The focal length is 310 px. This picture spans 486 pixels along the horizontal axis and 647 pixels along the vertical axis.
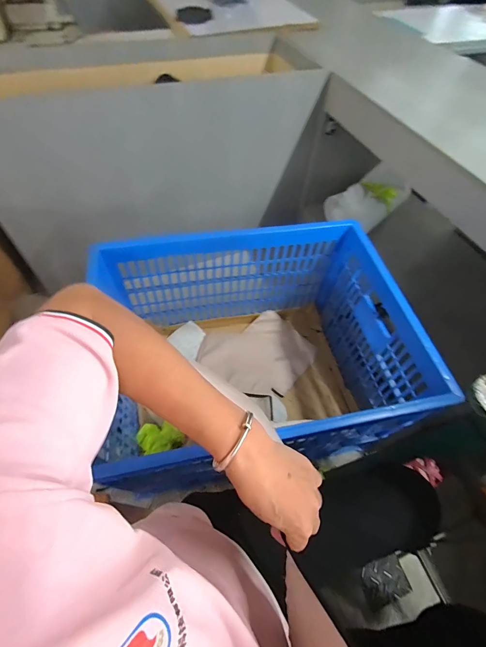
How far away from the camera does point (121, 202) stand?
1.226m

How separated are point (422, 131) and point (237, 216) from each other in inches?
45.83

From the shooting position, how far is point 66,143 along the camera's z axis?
1.043 metres

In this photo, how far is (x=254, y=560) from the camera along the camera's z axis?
1.338 feet

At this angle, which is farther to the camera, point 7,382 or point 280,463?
point 280,463

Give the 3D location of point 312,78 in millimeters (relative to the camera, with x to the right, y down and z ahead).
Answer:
(234, -828, 1059)

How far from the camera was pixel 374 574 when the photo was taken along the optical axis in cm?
77.4

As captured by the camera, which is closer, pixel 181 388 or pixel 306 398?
pixel 181 388

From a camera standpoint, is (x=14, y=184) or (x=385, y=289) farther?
(x=14, y=184)

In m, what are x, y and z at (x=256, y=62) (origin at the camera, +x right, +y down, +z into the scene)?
(0.054, -1.067, 1.281)

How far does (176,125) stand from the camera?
44.35 inches

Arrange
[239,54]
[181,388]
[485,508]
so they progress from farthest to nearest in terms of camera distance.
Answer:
[239,54]
[485,508]
[181,388]

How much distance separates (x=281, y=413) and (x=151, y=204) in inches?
37.67

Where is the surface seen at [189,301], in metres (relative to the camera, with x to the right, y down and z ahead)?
(-0.192, -0.082, 1.137)

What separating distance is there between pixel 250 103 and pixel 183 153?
29.5cm

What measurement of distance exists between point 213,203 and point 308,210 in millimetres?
581

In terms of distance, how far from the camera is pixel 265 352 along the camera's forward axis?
3.972 ft

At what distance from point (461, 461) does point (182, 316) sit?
3.308ft

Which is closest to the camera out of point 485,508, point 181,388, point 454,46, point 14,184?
point 181,388

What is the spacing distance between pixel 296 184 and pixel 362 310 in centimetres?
69.1

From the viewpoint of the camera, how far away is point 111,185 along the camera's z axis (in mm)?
1183

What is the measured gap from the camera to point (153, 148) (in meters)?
1.155

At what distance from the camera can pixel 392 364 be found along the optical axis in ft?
2.921
